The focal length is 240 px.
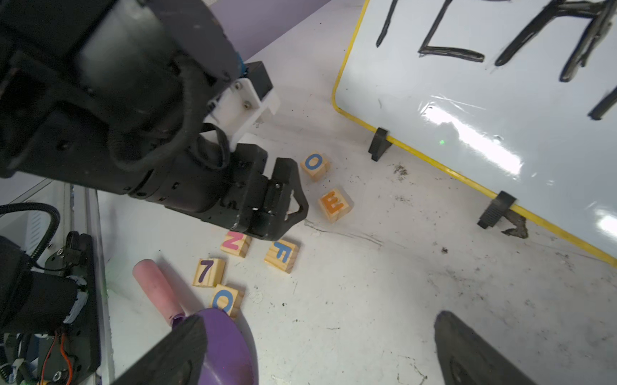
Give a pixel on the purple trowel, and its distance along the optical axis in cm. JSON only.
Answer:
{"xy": [222, 361], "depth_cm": 23.7}

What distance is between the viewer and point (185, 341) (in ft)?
0.281

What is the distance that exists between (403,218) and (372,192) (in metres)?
0.047

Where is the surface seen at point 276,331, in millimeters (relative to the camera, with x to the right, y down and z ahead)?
(-33, 135, 254)

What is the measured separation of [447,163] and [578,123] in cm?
9.8

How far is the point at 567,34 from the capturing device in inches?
7.33

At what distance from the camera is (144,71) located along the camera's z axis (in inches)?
3.86

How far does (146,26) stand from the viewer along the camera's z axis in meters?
0.089

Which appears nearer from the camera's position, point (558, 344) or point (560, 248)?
point (558, 344)

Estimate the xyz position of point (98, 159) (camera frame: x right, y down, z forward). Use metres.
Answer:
(-0.108, -0.016, 0.128)

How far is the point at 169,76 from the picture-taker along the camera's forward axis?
0.328ft

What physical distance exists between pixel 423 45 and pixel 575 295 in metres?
0.262

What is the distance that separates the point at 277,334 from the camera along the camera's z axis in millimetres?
252

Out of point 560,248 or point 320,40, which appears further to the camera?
point 320,40

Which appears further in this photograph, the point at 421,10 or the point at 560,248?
the point at 421,10

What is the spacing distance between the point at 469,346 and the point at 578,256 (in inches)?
9.36

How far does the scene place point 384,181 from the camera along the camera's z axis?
0.297 m

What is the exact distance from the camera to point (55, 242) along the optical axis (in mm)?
417
